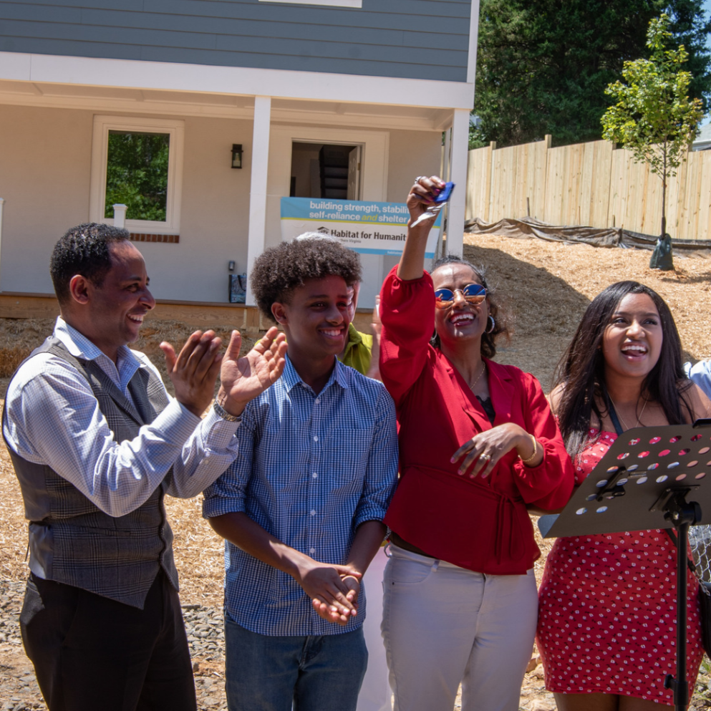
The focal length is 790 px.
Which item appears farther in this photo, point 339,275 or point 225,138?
point 225,138

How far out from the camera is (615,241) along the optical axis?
15.9m

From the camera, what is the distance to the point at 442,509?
8.27ft

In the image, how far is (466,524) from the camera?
2512 millimetres

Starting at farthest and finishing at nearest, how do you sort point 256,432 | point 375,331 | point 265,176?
point 265,176
point 375,331
point 256,432

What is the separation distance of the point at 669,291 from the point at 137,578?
12.0 meters

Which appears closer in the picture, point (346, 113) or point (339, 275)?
point (339, 275)

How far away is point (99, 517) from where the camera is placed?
2166mm

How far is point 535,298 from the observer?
12.7m

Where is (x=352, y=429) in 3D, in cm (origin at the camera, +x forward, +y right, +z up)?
(242, -1, -23)

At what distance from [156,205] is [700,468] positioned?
9.68 m

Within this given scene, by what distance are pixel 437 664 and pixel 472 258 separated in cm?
1240

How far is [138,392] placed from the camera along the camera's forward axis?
2436 mm

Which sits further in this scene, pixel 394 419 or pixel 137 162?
pixel 137 162

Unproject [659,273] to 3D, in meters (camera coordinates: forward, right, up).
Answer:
(13.67, 5.28, 1.43)

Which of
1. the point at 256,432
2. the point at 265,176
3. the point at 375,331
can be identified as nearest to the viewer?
the point at 256,432

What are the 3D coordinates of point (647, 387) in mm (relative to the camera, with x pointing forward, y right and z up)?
(3023, 1121, -124)

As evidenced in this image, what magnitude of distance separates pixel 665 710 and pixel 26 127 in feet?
34.3

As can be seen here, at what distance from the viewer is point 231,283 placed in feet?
34.7

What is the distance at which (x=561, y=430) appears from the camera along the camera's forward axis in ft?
9.72

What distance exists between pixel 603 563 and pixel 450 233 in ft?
23.6

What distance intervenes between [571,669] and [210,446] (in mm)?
1479

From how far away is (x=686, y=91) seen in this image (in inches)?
543
